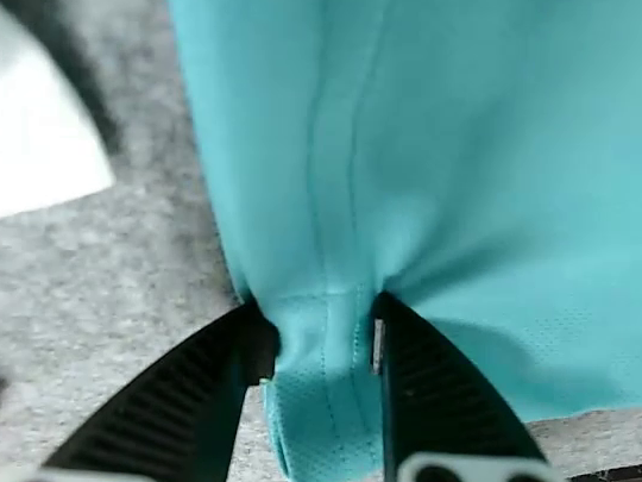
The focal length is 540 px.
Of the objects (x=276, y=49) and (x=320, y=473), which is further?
(x=320, y=473)

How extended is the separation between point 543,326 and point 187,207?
0.310ft

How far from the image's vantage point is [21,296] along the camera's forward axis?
3.96 inches

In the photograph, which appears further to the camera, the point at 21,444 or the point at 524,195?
the point at 21,444

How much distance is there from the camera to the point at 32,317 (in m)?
0.106

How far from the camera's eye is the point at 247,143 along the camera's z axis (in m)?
0.082

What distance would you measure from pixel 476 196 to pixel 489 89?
0.85 inches

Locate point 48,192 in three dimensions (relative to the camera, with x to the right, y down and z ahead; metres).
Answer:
(-0.040, -0.007, 0.077)

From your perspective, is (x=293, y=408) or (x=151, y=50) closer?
(x=151, y=50)

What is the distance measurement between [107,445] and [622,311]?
12.1cm

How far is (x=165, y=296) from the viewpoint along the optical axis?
0.360 ft

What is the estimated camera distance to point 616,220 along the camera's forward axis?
0.113m

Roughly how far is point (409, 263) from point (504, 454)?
4.0 centimetres

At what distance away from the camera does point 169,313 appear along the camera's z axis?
0.376 feet

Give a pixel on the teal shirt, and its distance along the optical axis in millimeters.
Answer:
(461, 160), 93 millimeters

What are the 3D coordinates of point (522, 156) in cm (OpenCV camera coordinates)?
(3.5, -1.5, 9.6)

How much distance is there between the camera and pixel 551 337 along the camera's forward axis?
14.3 cm

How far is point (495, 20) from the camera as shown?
0.076 metres
